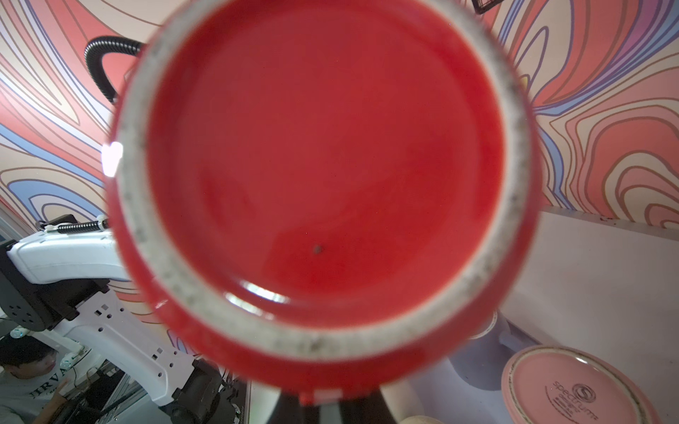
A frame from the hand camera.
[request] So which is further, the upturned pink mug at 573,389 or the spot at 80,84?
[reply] the spot at 80,84
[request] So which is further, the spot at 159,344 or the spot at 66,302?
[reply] the spot at 159,344
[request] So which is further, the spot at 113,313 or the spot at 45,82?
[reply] the spot at 45,82
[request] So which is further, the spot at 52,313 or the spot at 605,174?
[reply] the spot at 605,174
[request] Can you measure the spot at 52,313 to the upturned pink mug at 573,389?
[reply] 0.562 meters
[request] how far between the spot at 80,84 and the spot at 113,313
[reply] 0.523 meters
